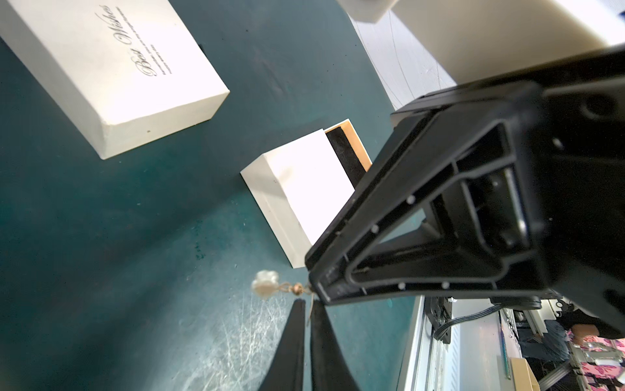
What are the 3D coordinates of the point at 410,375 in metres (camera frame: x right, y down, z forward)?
(0.119, 0.206, 0.257)

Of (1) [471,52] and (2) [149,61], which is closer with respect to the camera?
(1) [471,52]

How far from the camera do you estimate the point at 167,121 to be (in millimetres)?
134

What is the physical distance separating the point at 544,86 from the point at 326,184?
0.476ft

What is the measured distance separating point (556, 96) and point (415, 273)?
0.07 meters

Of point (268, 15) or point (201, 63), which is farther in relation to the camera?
point (268, 15)

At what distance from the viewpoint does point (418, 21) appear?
7.9cm

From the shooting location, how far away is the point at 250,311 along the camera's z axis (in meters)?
0.15

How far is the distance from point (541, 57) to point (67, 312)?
20.0 centimetres

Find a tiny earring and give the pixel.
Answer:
(265, 285)

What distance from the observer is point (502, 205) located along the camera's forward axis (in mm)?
70

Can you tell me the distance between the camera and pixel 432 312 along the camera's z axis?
1.071 ft

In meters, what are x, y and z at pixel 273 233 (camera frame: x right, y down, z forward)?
(-0.031, 0.035, 0.185)

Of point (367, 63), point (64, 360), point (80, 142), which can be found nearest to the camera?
point (64, 360)

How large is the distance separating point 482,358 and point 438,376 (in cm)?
22.4

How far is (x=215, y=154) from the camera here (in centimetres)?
17.0

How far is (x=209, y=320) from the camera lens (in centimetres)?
13.3

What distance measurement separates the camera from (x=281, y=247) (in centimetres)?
18.6
